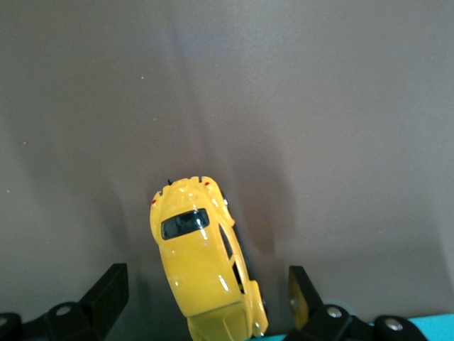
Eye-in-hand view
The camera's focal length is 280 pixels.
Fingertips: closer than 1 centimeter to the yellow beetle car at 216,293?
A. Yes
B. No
B.
